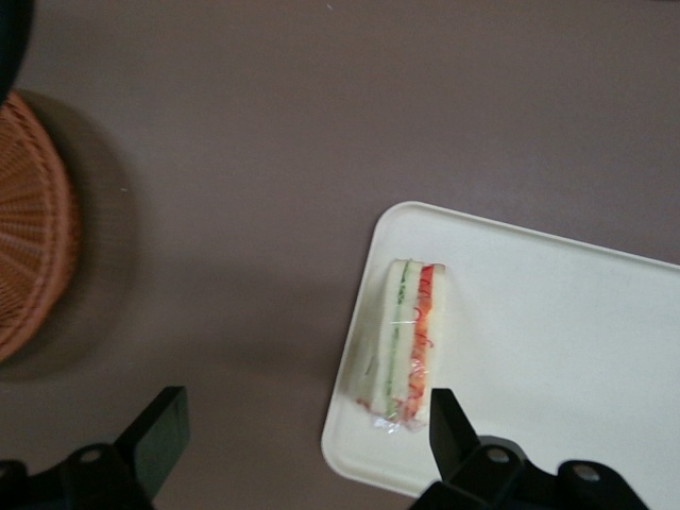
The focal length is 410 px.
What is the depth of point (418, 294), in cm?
35.4
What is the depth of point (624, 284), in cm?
36.6
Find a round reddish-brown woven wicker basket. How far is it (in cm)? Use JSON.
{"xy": [38, 215], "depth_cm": 40.0}
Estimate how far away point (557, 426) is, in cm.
37.7
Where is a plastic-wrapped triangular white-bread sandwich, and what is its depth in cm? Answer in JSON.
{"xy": [395, 385], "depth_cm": 30.4}
